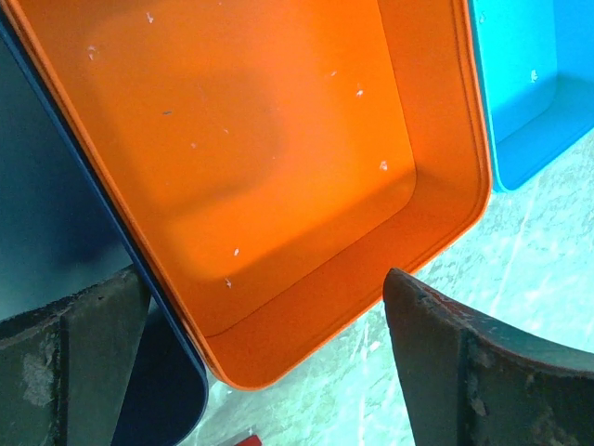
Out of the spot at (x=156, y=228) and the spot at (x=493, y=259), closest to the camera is the spot at (x=156, y=228).
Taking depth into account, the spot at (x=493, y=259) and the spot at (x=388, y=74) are 202 millimetres apart.
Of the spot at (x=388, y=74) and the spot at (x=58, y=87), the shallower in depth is the spot at (x=58, y=87).
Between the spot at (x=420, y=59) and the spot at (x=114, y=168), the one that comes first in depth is the spot at (x=114, y=168).
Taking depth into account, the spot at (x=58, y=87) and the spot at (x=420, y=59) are 188 millimetres apart.
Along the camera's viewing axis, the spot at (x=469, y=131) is 226 millimetres out.
